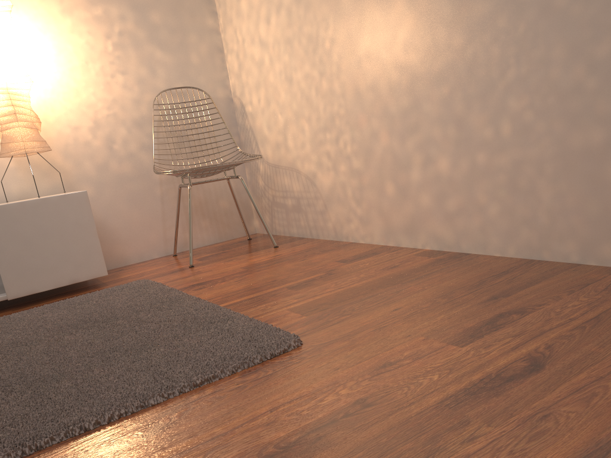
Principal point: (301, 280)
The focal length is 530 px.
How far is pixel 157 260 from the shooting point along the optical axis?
2907 millimetres

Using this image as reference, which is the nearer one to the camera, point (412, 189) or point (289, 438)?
point (289, 438)

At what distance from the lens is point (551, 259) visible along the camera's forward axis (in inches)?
67.1

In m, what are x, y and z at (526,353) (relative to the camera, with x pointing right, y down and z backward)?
(0.46, 0.15, -1.08)

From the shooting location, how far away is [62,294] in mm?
2406

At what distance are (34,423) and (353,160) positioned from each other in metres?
1.73

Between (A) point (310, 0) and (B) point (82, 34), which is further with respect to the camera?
(B) point (82, 34)

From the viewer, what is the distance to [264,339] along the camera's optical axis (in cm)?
135

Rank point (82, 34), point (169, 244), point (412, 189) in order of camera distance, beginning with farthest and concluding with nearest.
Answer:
point (169, 244), point (82, 34), point (412, 189)

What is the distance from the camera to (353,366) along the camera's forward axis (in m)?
1.15

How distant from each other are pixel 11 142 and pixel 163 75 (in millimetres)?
938

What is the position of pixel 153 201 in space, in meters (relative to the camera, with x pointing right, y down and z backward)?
(-0.83, -0.44, -2.95)

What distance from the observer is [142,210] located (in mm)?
2927

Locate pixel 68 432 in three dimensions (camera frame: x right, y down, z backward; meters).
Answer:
(-0.46, 0.30, -1.03)

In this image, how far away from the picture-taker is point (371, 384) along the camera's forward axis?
3.46 feet

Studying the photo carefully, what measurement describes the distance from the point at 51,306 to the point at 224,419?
139 cm

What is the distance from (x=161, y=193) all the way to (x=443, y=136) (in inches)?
66.0

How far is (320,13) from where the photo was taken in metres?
2.31

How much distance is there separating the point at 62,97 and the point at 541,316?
246cm

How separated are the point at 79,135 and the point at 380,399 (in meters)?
2.35

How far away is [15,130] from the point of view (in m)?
2.30

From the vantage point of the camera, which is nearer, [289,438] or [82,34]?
[289,438]

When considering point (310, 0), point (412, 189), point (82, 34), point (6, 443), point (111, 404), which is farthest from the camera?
point (82, 34)
